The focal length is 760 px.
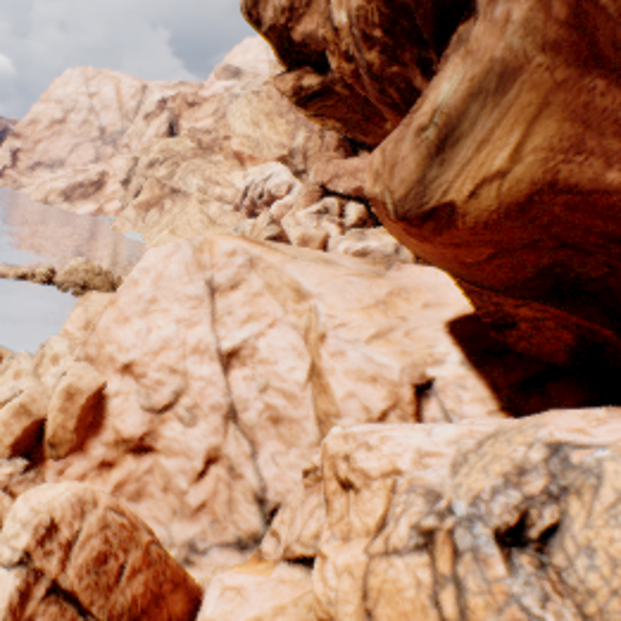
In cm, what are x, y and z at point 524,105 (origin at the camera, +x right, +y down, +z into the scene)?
(262, -268, 1037)

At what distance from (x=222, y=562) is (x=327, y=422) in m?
4.24

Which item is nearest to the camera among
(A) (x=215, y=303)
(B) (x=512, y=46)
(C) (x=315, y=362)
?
(B) (x=512, y=46)

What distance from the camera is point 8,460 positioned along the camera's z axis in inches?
740

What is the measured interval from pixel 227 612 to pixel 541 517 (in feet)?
21.8

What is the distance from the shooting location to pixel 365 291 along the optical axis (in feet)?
58.3

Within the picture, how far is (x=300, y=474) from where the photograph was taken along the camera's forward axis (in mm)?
17191

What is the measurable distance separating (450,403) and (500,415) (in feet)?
3.13

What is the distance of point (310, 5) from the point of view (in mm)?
46392

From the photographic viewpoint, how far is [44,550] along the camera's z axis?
520 inches

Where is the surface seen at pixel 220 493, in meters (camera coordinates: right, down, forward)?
(-2.25, 4.17, 18.20)

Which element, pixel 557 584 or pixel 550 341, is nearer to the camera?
pixel 557 584

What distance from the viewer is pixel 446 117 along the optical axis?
37.9ft

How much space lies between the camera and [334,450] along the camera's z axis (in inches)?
554

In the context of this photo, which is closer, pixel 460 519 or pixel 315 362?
pixel 460 519

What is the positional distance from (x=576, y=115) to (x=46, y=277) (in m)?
56.7

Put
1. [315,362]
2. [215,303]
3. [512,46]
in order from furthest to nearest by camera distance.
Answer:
[215,303]
[315,362]
[512,46]

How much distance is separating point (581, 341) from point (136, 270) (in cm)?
1038

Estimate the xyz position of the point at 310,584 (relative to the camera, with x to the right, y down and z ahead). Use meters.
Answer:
(-0.19, 4.90, 14.89)

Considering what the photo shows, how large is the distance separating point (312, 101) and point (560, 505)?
42.0 metres

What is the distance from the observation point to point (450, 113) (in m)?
11.4

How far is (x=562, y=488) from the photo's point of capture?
35.8 ft
